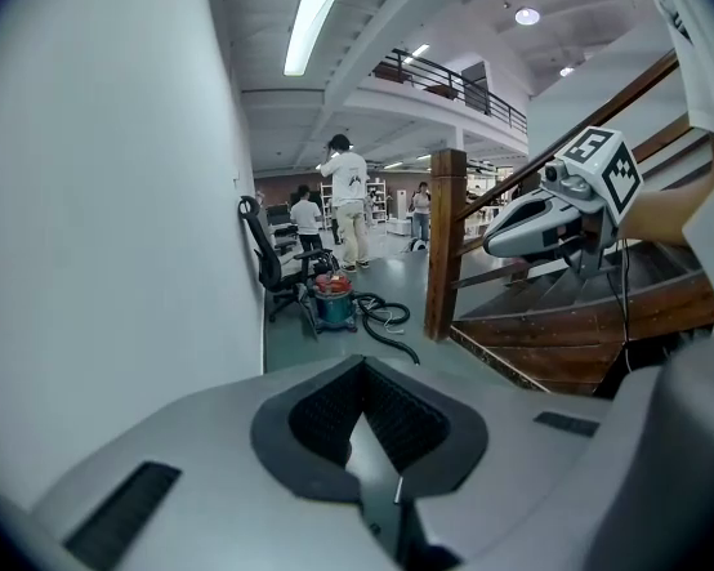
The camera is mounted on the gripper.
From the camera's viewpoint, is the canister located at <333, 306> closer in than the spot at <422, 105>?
Yes.

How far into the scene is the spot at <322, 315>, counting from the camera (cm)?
Depth: 166.4 cm.

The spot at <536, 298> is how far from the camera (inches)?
The camera is 42.0 in from the spot at <536, 298>.

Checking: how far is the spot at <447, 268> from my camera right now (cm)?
About 117.2 cm from the camera.

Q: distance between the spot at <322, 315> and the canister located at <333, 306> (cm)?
It comes to 14.9 cm.

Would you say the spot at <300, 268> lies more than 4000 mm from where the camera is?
No.

